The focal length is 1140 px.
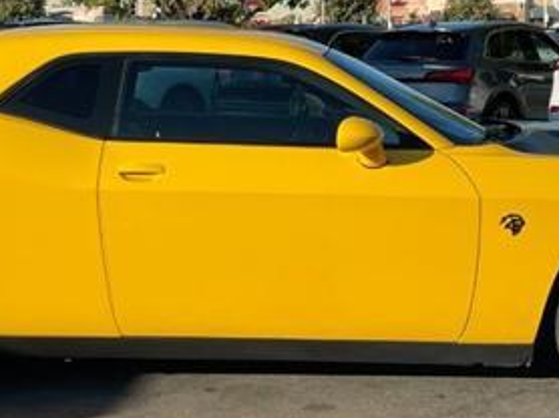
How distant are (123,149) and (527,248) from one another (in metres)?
1.67

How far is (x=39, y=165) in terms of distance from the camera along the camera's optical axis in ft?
15.0

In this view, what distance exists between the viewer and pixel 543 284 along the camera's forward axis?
15.4ft

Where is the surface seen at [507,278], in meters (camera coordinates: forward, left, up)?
(4.66, -0.91, -0.27)

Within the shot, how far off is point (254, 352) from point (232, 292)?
0.94ft

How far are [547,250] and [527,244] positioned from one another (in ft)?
0.30

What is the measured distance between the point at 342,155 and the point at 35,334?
145cm

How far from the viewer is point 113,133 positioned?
4.64 metres

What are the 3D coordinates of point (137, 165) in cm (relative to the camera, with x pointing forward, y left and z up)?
(456, 57, 17)

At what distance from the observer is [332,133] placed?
4666mm

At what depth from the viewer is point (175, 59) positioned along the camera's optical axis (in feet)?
15.7

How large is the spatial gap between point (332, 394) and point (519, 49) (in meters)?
10.1

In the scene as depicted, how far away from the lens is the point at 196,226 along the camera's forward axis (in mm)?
4543

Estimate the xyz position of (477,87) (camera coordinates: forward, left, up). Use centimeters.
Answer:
(1329, -229, 141)

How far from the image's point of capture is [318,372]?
5.29 metres

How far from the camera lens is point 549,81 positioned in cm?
1441

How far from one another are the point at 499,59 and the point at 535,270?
30.8 ft

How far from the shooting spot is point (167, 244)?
4555 millimetres
